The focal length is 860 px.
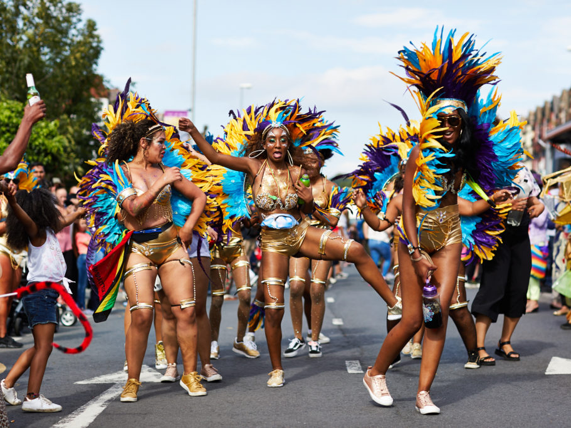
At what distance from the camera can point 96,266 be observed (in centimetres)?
642

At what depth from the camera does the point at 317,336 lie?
887 centimetres

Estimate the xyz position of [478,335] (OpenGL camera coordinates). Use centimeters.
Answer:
(181, -114, -809)

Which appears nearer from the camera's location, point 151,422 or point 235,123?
point 151,422

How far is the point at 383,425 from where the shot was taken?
213 inches

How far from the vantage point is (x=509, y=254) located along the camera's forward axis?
825 centimetres

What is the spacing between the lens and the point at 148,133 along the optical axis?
22.1ft

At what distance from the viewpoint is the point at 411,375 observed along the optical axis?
7429 millimetres

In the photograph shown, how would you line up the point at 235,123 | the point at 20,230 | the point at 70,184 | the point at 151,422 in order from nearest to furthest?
the point at 151,422 → the point at 20,230 → the point at 235,123 → the point at 70,184

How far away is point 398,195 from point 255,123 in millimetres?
1404

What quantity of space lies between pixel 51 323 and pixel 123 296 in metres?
10.2

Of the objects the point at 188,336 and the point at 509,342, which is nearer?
the point at 188,336

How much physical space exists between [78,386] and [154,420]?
162cm

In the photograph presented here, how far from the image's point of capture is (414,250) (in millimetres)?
5644

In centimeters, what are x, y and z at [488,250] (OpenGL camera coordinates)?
(172, -31, -733)

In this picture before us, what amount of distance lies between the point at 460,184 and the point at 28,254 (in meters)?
3.29

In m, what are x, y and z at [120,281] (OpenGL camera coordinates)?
(-1.27, -0.52, -6.65)

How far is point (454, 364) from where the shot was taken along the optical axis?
8.01 m

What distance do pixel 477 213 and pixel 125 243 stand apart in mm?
2811

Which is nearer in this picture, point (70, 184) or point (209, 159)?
point (209, 159)

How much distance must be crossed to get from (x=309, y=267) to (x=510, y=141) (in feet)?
11.8

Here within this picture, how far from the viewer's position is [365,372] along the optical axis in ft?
25.0

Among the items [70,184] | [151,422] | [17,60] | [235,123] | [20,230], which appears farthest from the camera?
[70,184]
